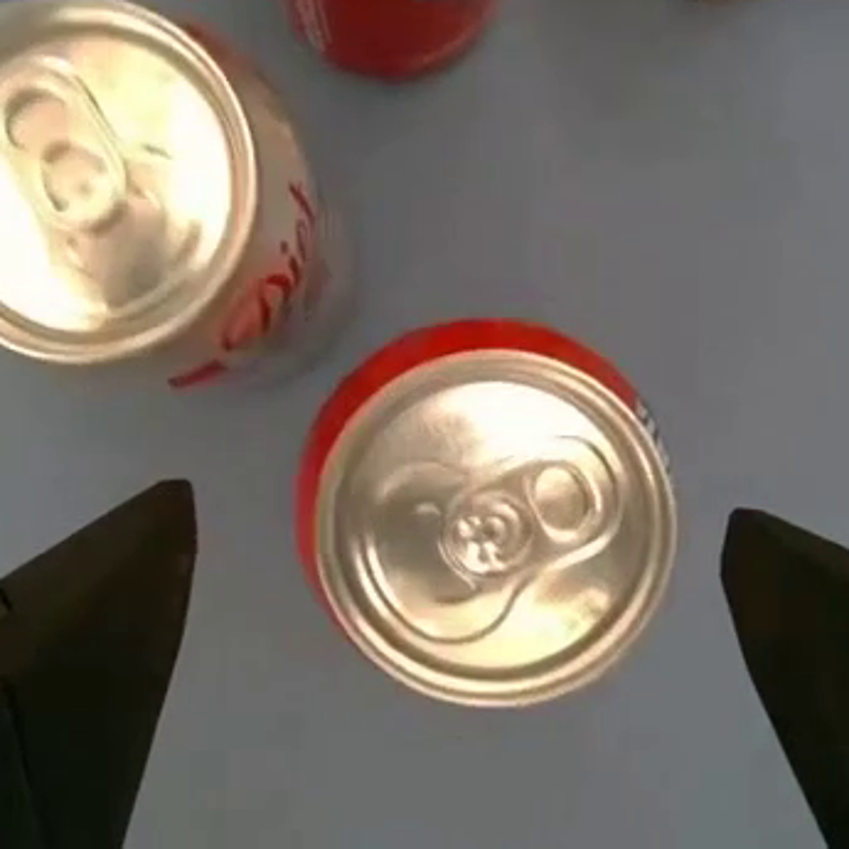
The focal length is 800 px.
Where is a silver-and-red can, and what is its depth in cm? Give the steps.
Location: (490, 518)
Opposite edges: (487, 321), (487, 705)
Size in the image = 705 - 321 = 384 px
Actual size ≈ 5.9 cm
Distance = focal length · actual size / size in the image = 800 · 5.9 / 384 = 12.3 cm
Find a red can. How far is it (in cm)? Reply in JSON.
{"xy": [392, 15], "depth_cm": 18.8}
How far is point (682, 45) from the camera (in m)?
0.23
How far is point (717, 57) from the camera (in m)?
0.23
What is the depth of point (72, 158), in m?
0.12
